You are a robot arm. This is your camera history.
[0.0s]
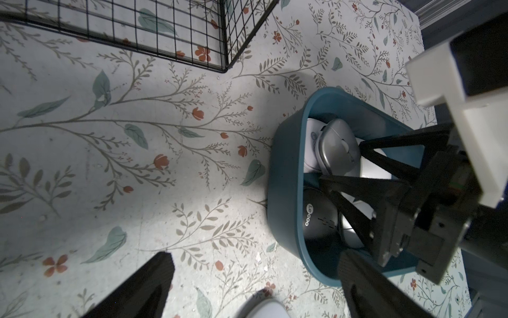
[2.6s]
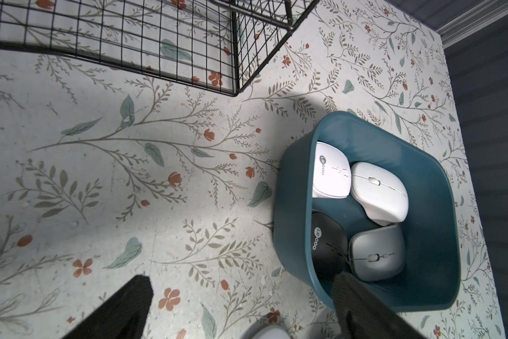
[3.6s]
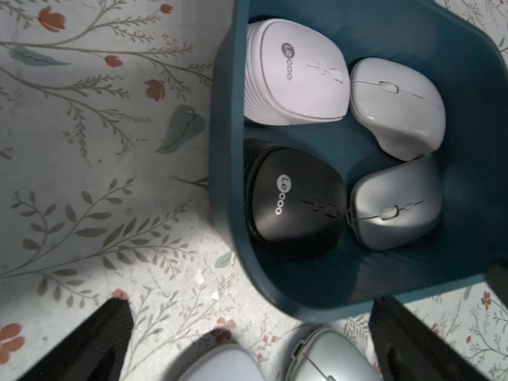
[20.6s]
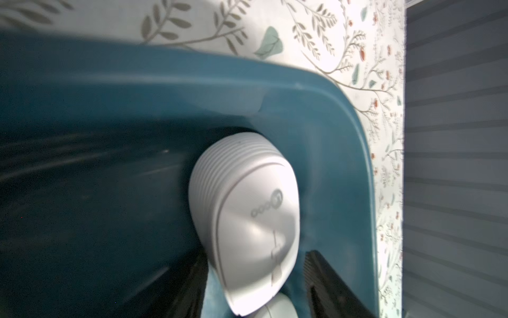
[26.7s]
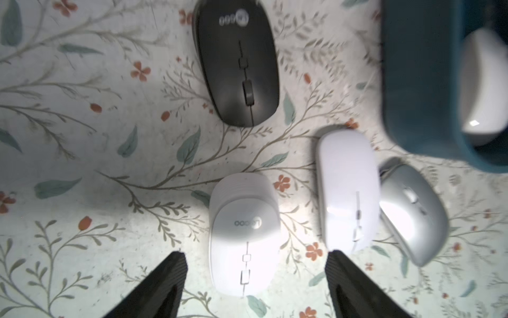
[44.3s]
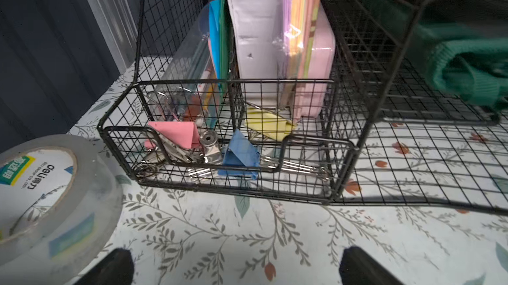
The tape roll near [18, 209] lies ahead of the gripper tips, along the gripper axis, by 8.8 cm.
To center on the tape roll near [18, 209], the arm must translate left.
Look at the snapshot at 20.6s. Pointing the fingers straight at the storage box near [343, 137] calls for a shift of 4.3 cm right and 5.8 cm up.
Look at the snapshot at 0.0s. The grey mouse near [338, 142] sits 15.4 cm from the gripper's fingertips.
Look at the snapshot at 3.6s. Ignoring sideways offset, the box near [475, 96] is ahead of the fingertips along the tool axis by 15.3 cm.
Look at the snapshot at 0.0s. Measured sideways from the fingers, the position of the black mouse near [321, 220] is 7.2 cm right.
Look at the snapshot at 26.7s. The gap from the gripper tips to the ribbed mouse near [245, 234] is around 3.5 cm.
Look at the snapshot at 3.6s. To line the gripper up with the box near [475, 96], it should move 18.9 cm right and 3.4 cm up.
